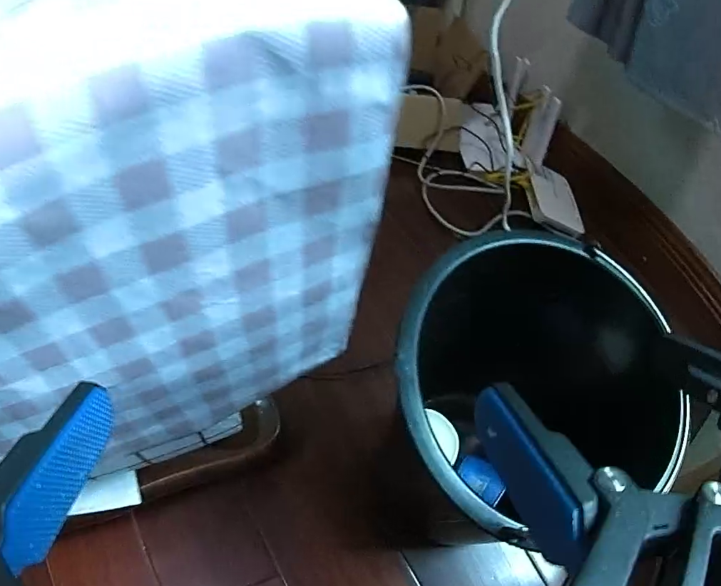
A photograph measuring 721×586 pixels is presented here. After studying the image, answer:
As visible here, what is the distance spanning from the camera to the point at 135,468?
30.5cm

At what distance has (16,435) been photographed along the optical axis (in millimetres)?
155

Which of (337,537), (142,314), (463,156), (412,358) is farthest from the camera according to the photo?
(463,156)

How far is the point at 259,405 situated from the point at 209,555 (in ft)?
0.588

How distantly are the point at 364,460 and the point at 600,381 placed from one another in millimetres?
256

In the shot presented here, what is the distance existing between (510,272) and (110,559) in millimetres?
480

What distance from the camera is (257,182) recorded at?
131 mm

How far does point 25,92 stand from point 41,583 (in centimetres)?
50.1

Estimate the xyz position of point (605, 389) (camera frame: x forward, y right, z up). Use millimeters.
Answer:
(357, 232, -92)

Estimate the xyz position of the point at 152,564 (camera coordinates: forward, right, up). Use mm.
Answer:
(347, -197, -286)

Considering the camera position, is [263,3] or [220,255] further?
[220,255]

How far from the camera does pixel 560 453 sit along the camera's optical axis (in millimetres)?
84

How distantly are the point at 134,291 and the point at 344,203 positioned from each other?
8.3 cm

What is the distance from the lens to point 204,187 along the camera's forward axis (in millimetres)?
120

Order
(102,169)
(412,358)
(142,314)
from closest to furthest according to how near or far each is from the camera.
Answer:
1. (102,169)
2. (142,314)
3. (412,358)

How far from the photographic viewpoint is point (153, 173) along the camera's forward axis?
0.106 metres

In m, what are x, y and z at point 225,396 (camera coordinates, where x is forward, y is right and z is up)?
(0.237, -0.076, -0.061)

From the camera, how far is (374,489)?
1.424 ft

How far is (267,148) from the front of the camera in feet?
0.404

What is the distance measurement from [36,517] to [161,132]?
0.319 feet

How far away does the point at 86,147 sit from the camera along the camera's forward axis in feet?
0.289

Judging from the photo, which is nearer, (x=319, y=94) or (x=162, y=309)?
(x=319, y=94)

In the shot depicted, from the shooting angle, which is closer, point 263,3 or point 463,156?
point 263,3
